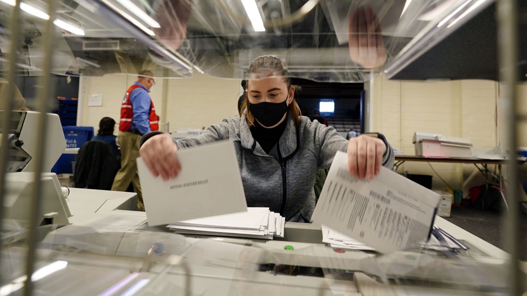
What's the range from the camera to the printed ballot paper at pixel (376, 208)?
Around 614 mm.
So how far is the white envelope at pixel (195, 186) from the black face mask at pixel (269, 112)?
Around 498 mm.
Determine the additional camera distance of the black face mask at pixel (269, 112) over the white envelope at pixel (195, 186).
Around 419 mm.
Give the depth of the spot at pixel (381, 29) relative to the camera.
Around 826 mm.
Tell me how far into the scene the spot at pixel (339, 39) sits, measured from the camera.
Around 859 mm.
